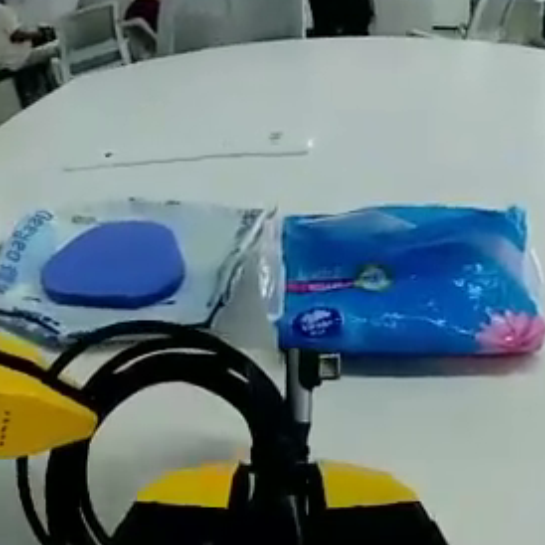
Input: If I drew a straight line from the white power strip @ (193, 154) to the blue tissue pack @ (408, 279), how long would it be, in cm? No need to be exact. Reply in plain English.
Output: Straight line: 29 cm.
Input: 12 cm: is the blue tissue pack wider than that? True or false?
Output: false
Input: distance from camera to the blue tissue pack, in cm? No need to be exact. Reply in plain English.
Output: Close to 21 cm.
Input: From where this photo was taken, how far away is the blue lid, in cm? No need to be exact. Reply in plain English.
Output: Maybe 27 cm.
